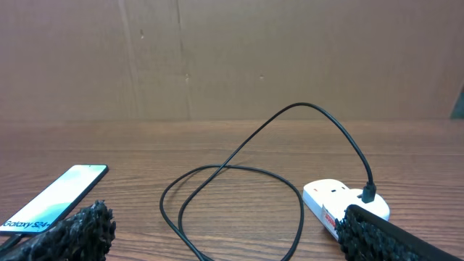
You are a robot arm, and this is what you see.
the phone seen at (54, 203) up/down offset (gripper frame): down by 18 centimeters
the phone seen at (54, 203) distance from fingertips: 39 centimeters
